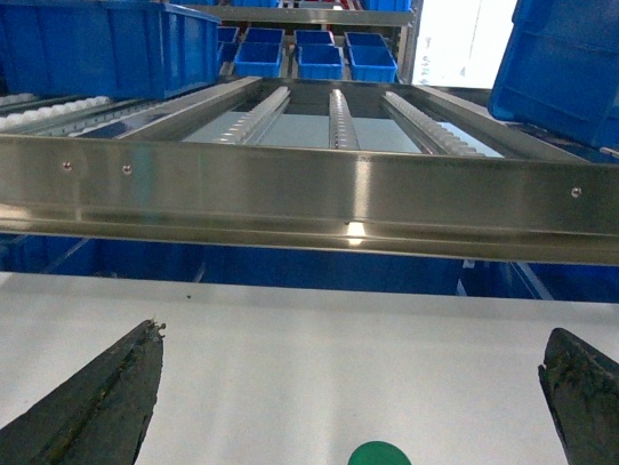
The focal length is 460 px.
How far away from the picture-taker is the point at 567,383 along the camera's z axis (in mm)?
91

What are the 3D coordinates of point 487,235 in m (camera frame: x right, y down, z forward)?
(0.171, 0.003, 0.438)

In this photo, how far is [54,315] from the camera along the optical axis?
0.463 metres

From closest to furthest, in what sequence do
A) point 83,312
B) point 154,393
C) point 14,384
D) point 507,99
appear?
1. point 154,393
2. point 14,384
3. point 83,312
4. point 507,99

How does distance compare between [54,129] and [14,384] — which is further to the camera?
[54,129]

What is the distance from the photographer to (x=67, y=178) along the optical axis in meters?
0.423

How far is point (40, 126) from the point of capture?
0.662 m

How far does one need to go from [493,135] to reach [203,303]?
45.4 cm

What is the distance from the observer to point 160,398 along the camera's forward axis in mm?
380

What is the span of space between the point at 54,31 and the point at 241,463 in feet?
2.786

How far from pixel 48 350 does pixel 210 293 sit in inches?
6.36

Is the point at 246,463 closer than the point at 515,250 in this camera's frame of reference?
Yes

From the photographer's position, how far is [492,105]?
641 millimetres

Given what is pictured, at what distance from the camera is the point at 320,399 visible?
383mm

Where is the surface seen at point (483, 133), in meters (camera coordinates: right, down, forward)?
(0.255, -0.146, 0.668)

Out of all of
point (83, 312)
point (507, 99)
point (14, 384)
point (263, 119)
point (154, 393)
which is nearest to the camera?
point (154, 393)

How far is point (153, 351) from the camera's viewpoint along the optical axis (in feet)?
0.313

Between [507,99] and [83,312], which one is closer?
[83,312]

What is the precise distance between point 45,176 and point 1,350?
0.549 feet

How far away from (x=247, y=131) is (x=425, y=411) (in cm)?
42.0

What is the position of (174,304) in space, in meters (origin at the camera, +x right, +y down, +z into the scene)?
(-0.143, 0.076, 0.481)

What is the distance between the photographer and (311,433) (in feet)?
1.165

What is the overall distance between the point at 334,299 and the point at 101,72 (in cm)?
67.7
